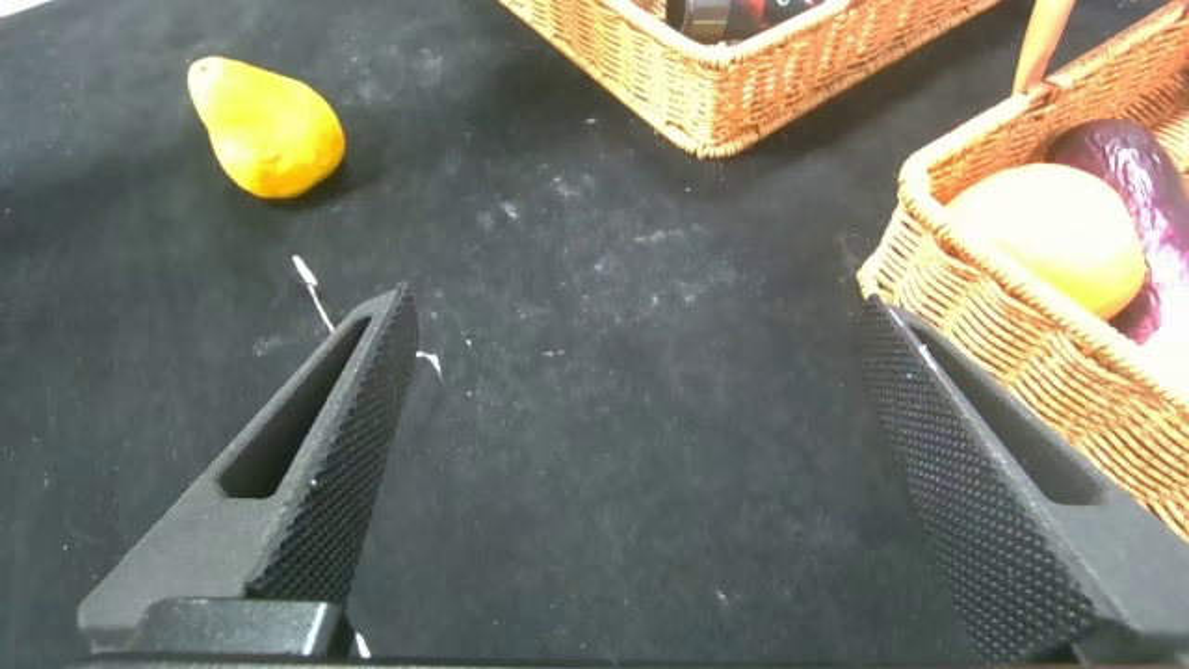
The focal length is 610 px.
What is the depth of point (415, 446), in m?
0.276
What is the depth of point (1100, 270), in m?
0.216
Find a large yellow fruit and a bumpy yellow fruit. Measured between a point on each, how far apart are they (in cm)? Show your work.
Large yellow fruit: at (1043, 210), depth ≈ 22.1 cm
Bumpy yellow fruit: at (270, 121), depth ≈ 34.0 cm
Gap in the image plane ≈ 35.8 cm
Depth gap = 34.0 − 22.1 = 11.9 cm
Total distance = √(gap in the image plane² + depth gap²) = √(35.8² + 11.9²) = 37.7 cm
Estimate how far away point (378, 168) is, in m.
0.387
